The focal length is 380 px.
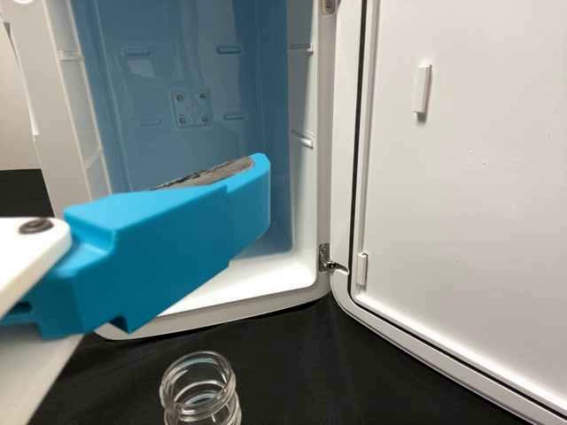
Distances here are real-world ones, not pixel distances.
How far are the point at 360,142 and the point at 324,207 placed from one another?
8.3cm

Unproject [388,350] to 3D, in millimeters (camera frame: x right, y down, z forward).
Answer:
(106, 133, 378)

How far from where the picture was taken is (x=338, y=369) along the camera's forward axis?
0.360 m

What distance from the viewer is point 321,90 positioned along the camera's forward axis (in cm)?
36.2

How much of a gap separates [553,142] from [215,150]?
1.351 ft

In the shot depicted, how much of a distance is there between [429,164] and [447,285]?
0.102m

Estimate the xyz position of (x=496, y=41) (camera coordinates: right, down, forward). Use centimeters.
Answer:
(13.9, -11.0, 25.0)

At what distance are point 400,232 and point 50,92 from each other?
0.307 metres

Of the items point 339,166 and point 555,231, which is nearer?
point 555,231

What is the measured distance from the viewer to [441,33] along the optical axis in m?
0.274

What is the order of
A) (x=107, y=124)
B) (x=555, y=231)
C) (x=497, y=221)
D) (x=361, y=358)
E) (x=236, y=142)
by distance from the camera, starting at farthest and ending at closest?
1. (x=236, y=142)
2. (x=107, y=124)
3. (x=361, y=358)
4. (x=497, y=221)
5. (x=555, y=231)

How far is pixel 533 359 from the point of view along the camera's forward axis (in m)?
0.282

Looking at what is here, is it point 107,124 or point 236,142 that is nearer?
point 107,124

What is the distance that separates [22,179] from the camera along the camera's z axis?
3.226 feet

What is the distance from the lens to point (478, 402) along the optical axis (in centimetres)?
32.0

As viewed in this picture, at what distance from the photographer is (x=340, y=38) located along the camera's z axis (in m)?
0.339

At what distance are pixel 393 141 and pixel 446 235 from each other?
0.288 feet

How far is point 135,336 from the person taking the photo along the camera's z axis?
0.408 metres

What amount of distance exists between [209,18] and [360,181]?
0.300m

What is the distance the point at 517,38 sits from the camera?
0.240 metres

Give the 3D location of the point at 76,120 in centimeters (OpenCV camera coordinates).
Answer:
(-16.8, -7.7, 32.3)

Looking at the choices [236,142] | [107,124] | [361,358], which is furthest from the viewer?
[236,142]

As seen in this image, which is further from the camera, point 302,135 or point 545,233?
point 302,135
